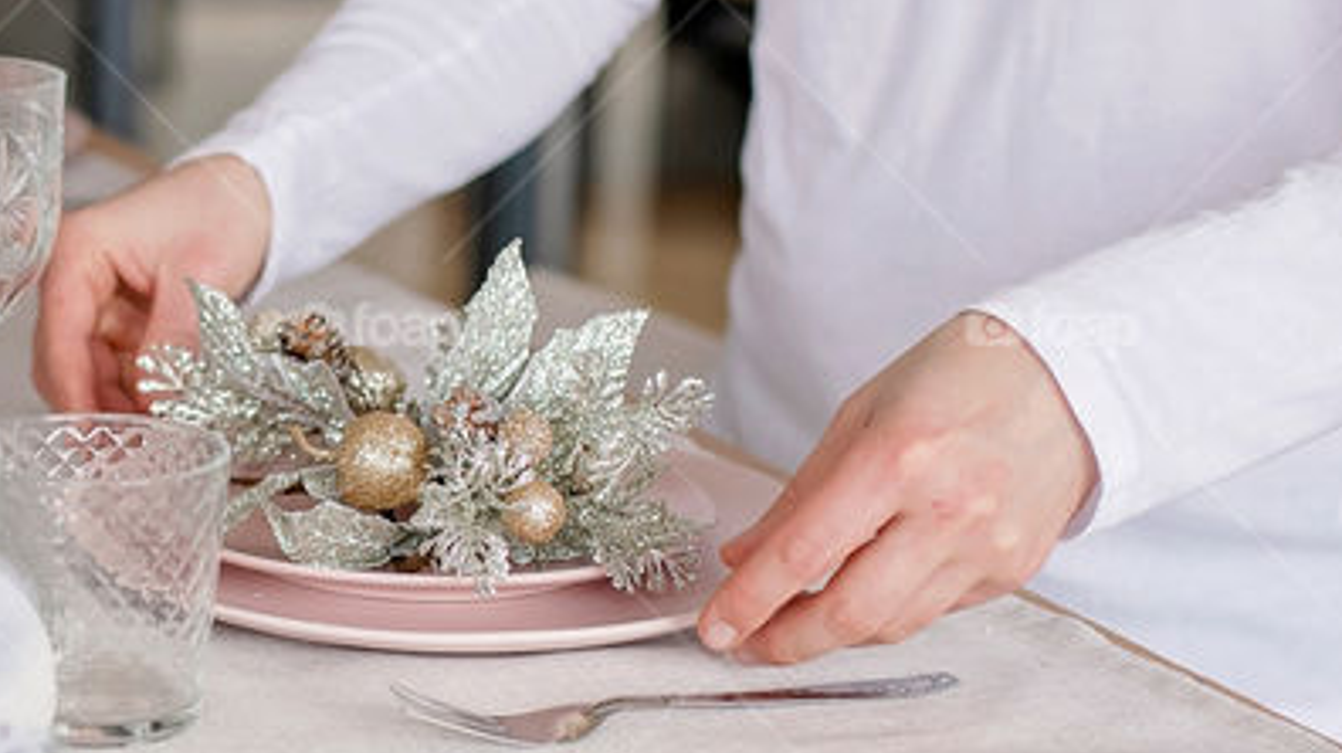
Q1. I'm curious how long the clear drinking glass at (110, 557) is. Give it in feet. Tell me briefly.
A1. Estimated 0.3 feet.

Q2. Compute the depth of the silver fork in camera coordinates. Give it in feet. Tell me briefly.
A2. 4.7 feet.

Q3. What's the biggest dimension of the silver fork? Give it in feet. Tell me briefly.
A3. I'd say 0.6 feet.

